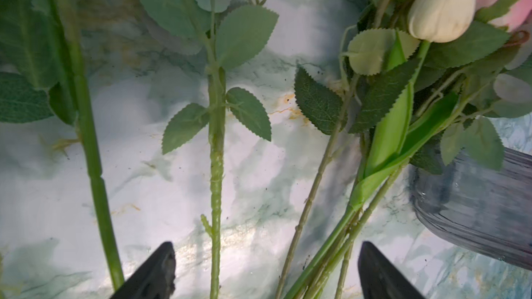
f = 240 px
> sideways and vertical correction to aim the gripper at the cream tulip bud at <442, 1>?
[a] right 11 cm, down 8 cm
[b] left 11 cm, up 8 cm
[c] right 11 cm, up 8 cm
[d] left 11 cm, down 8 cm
[c] right 11 cm, up 8 cm
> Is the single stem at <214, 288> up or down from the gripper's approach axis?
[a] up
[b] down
[b] down
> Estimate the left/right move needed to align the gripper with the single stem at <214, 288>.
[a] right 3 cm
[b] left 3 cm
[b] left 3 cm
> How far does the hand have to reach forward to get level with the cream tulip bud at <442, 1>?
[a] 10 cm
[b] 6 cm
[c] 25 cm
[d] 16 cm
[a] 10 cm
